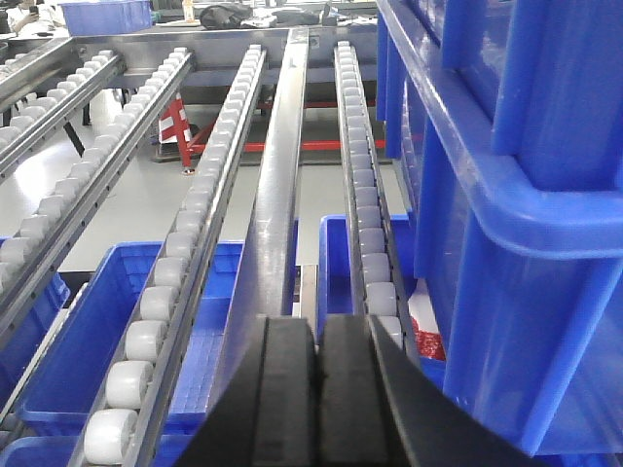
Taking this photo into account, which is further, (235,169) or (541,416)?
(235,169)

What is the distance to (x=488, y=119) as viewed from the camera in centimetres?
21.6

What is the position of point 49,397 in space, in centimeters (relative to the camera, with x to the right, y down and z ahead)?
(-42.3, 29.4, 78.7)

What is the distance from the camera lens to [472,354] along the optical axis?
243mm

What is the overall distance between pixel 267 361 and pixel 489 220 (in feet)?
0.34

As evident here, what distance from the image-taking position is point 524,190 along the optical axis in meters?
0.17

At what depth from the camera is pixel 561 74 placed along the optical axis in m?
0.16

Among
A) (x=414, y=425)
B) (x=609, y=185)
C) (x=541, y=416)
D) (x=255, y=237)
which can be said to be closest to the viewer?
(x=414, y=425)

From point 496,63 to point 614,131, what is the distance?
68 mm

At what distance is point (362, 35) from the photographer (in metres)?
0.94

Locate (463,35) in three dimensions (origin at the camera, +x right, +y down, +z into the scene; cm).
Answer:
(8.3, -9.8, 26.2)

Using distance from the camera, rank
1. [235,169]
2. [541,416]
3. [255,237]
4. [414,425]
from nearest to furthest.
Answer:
[414,425] → [541,416] → [255,237] → [235,169]

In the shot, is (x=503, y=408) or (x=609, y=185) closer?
(x=609, y=185)

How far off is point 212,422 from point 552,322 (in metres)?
0.17

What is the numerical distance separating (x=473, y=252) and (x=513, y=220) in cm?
5.1

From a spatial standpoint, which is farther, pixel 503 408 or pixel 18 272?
pixel 18 272

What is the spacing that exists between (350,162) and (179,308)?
272 millimetres

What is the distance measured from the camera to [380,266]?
0.41 meters

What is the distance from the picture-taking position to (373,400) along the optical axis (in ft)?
0.28

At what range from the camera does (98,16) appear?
0.97m

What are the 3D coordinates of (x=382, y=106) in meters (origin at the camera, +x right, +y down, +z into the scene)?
(0.093, -0.144, 0.630)

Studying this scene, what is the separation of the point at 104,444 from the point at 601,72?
12.02 inches

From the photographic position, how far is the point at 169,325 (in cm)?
35.6
